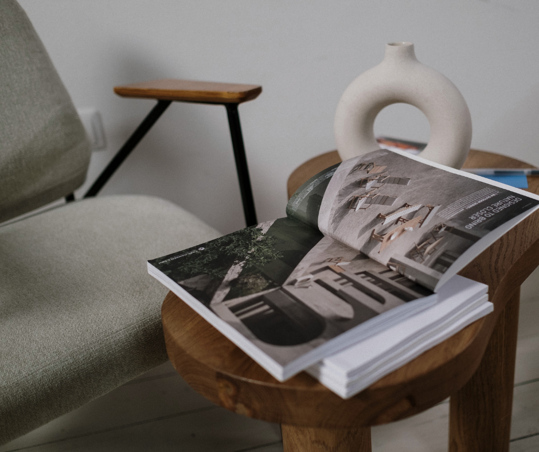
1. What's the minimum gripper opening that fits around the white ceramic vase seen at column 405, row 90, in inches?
About 7 inches.
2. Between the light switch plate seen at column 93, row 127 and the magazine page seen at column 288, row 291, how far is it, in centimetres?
About 92 centimetres.
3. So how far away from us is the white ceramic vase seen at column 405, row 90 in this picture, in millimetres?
About 1036 millimetres.
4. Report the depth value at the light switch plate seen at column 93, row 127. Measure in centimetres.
About 159 centimetres.
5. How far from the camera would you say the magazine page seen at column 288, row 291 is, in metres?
About 0.80 metres.
